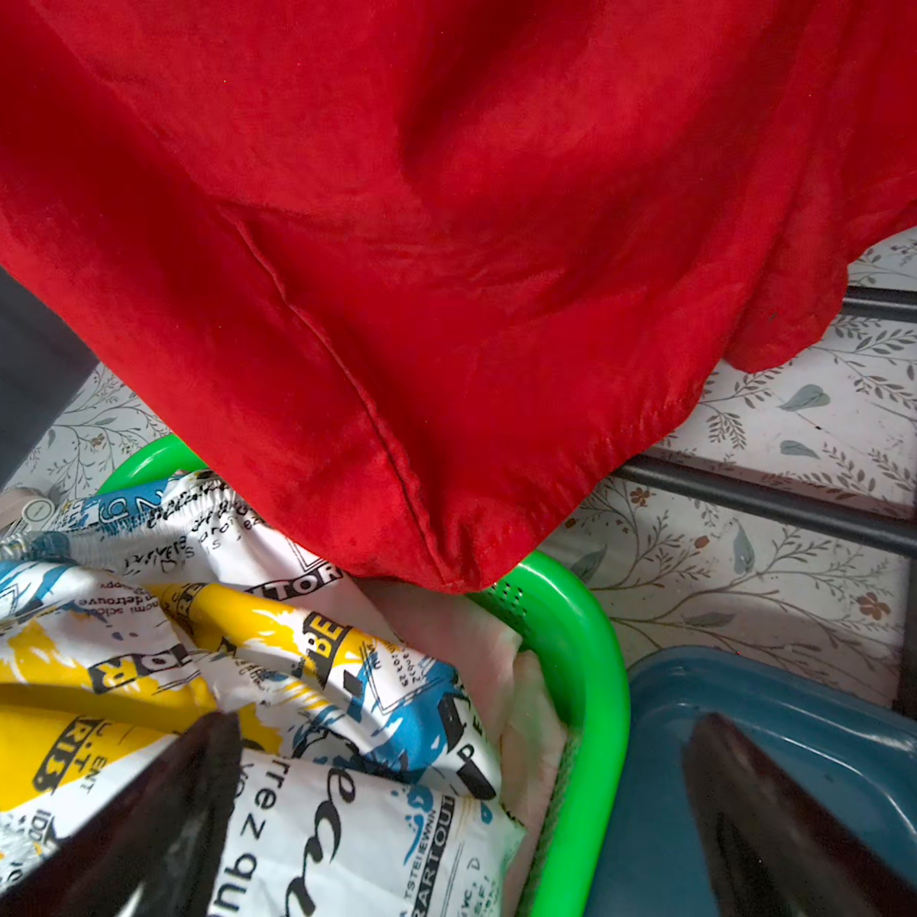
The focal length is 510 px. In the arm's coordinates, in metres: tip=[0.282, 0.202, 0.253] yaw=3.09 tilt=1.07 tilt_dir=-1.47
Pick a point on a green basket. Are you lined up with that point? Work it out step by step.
Green basket: at (539, 600)
Where the gripper would land if lowered vertically: (564, 783)
Error right in the image ≈ -0.007 m
Error up in the image ≈ 0.076 m
Image right, in the arm's axes = (cos(yaw), sin(yaw)) = (cos(3.09), sin(3.09)) = (-0.999, 0.052)
Image up, in the arm's axes = (-sin(yaw), cos(yaw)) = (-0.052, -0.999)
Move = error right × image right + error up × image up = -0.007 × (-0.999, 0.052) + 0.076 × (-0.052, -0.999) = (0.003, -0.076) m
New position = tip + move = (0.282, 0.202) + (0.003, -0.076) = (0.285, 0.126) m
Distance to move = √(0.003² + (-0.076)²) = 0.076 m
Lined up (within 0.02 m)? 0.076 ≥ 0.02, so no
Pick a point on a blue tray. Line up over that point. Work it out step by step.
Blue tray: at (885, 772)
Where the gripper would land if lowered vertically: (564, 783)
Error right in the image ≈ 0.144 m
Error up in the image ≈ 0.007 m
Image right, in the arm's axes = (cos(yaw), sin(yaw)) = (cos(3.09), sin(3.09)) = (-0.999, 0.052)
Image up, in the arm's axes = (-sin(yaw), cos(yaw)) = (-0.052, -0.999)
Move = error right × image right + error up × image up = 0.144 × (-0.999, 0.052) + 0.007 × (-0.052, -0.999) = (-0.144, 0.000) m
New position = tip + move = (0.282, 0.202) + (-0.144, 0.000) = (0.138, 0.202) m
Distance to move = √((-0.144)² + 0.000²) = 0.144 m
Lined up before moving (within 0.02 m)? 0.144 ≥ 0.02, so no
